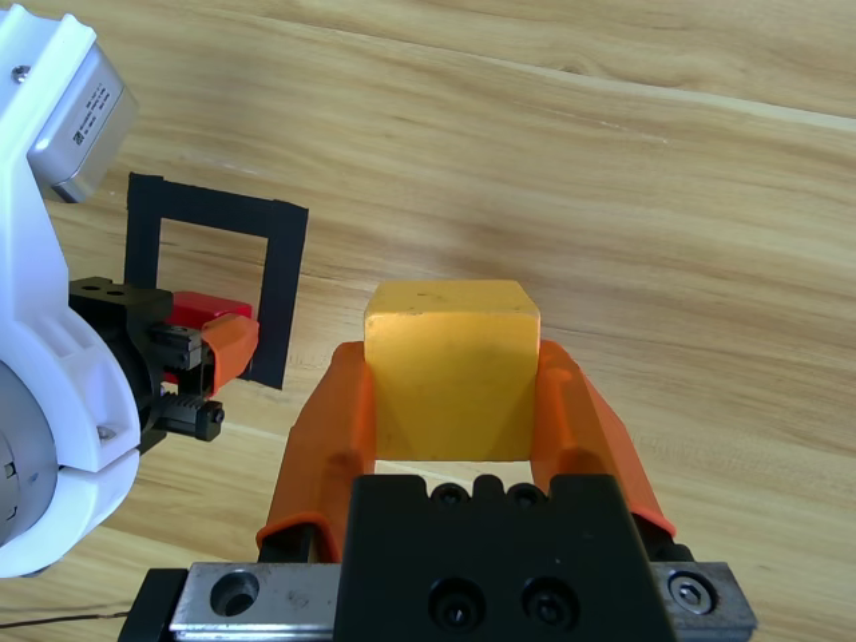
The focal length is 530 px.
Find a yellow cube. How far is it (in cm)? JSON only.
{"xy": [450, 344], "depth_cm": 12.6}
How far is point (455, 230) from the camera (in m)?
0.267
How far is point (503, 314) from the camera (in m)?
0.124
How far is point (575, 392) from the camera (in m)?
0.115
